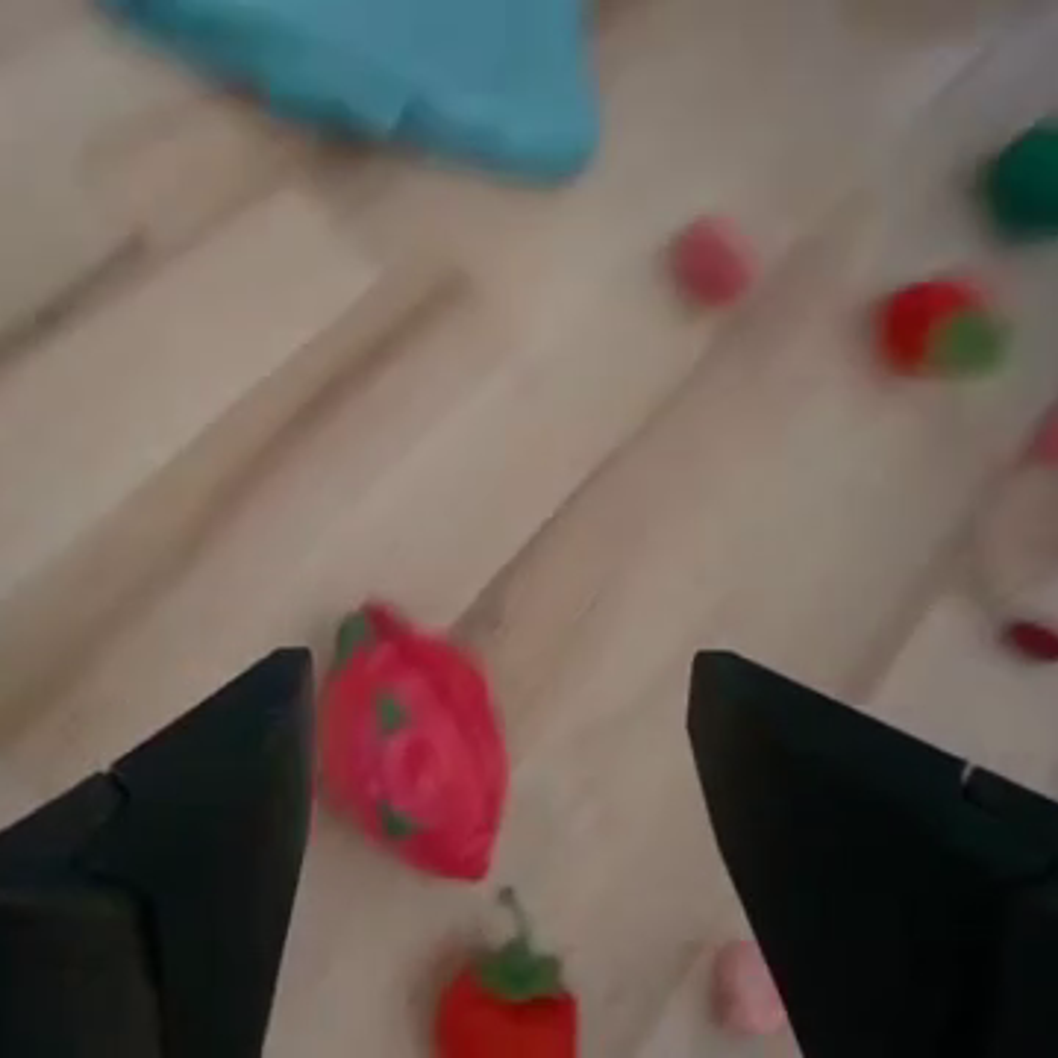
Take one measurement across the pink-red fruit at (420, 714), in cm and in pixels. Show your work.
Real size ≈ 5.6 cm
Endpoints: (390, 851), (438, 636)
Size in pixels = sqrt((438 - 390)^2 + (851 - 636)^2) = 220 px
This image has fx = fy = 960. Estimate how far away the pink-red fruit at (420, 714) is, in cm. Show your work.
Depth = focal length * real size / size in pixels = 960 * 5.6 / 220 = 24.4 cm
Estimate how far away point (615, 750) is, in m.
0.31
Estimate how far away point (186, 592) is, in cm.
26.3
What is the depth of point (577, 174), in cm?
33.2
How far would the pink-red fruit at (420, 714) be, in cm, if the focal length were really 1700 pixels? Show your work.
Depth = focal length * real size / size in pixels = 1700 * 5.6 / 220 = 43.3 cm
